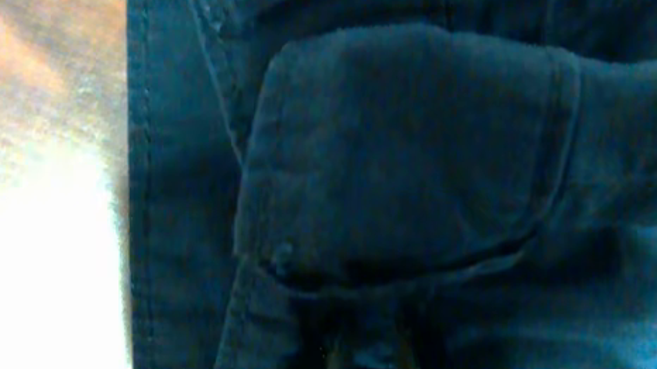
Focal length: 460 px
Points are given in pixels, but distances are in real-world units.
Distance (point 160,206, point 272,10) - 42 mm
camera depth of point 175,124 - 86 mm
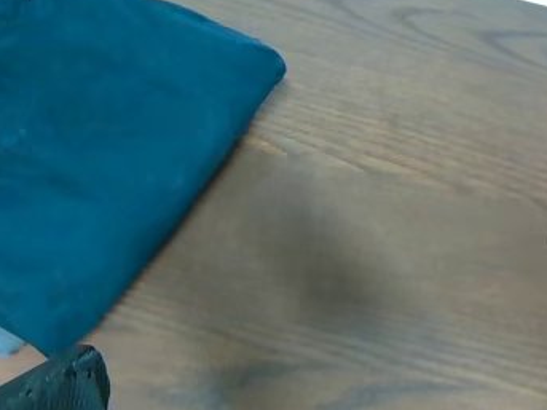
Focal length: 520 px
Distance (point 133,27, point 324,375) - 322 mm
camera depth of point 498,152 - 501 mm
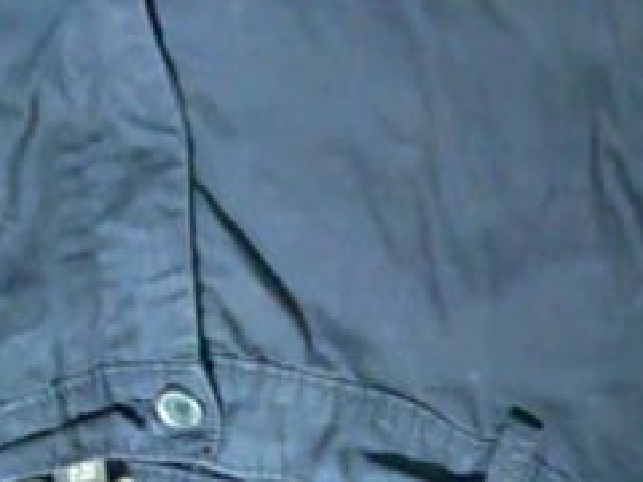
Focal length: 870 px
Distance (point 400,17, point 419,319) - 97 mm
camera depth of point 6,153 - 310 mm
